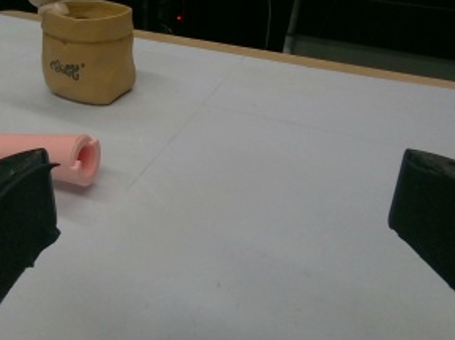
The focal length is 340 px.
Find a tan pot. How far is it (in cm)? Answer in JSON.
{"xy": [88, 36], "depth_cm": 27.3}
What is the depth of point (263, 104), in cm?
32.3
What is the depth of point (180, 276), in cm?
16.7
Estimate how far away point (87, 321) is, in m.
0.146
